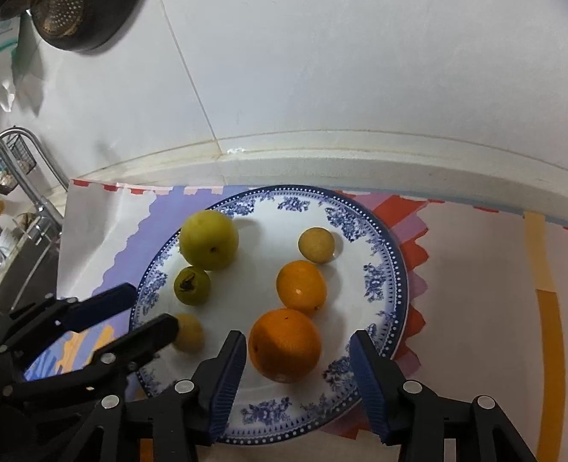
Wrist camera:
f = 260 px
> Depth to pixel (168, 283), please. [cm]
Around 21.2 centimetres.
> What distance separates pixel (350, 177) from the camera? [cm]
Around 22.7 centimetres.
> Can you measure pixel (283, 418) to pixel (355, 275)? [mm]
Around 103 millimetres.
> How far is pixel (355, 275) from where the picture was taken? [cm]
Around 17.2 centimetres.
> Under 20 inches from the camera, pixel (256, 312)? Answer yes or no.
Yes.
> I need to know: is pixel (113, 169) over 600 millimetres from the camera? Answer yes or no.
No.
